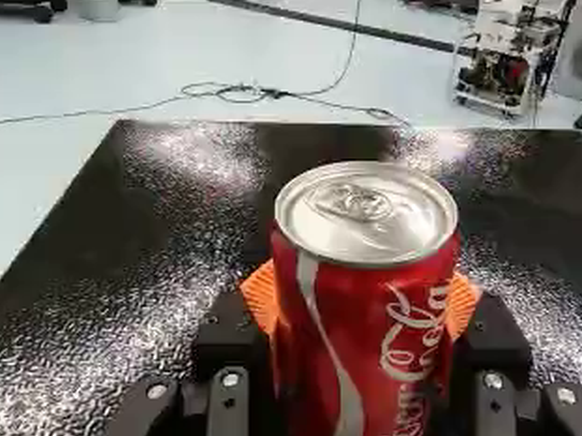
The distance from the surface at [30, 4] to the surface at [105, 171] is 411.7 centimetres.
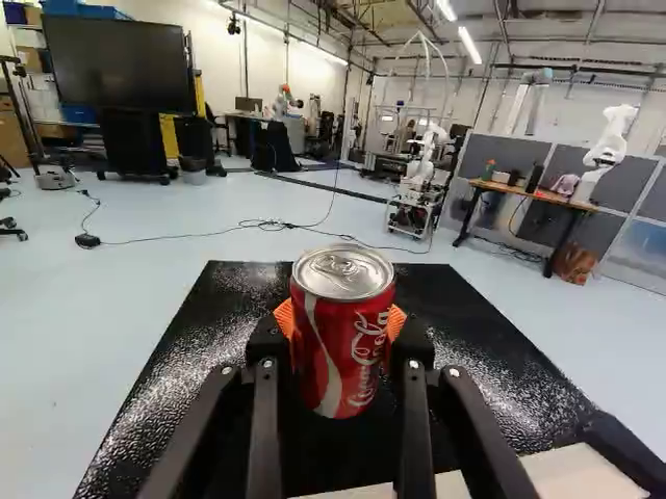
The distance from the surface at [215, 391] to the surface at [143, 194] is 389.7 centimetres.
